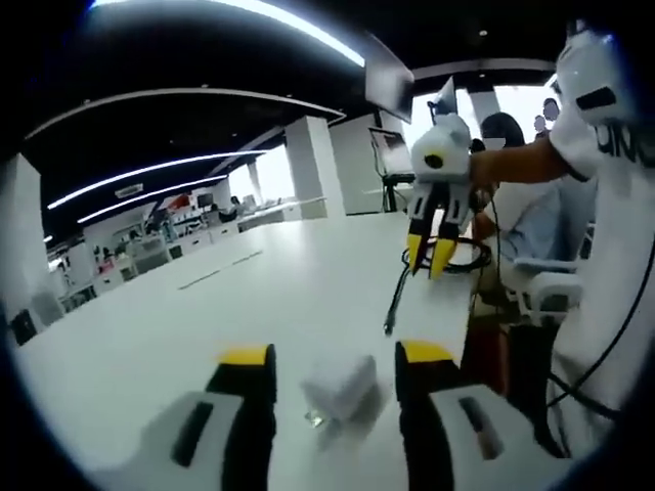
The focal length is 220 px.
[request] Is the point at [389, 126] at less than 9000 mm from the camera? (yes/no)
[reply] yes
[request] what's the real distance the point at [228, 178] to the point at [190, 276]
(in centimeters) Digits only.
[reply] 674.0
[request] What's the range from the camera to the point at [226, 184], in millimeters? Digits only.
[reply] 6179
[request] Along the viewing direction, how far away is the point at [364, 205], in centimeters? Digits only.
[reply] 521.0
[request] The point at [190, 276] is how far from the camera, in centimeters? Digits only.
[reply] 51.3
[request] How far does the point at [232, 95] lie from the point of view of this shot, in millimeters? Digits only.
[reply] 2573
